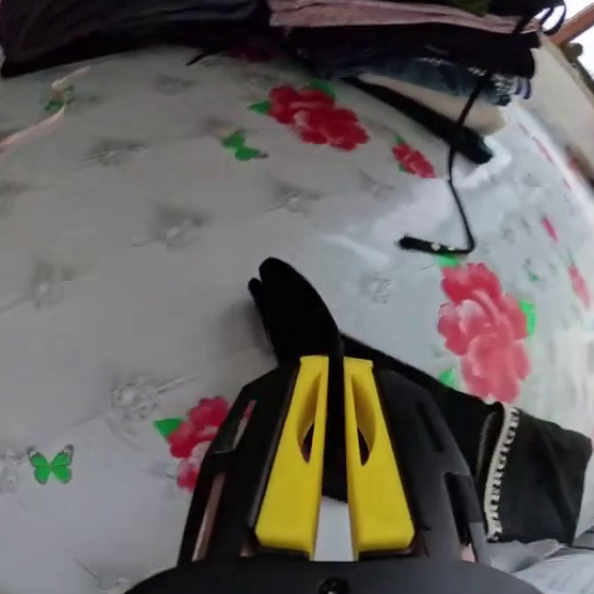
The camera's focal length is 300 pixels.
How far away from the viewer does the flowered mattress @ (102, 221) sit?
22.9 centimeters

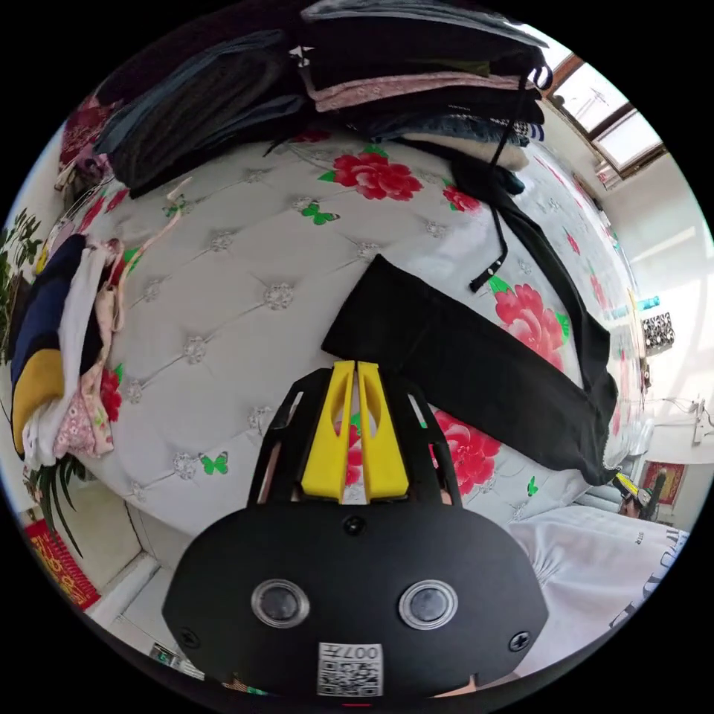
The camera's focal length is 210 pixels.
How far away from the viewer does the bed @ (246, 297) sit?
20.6 centimeters

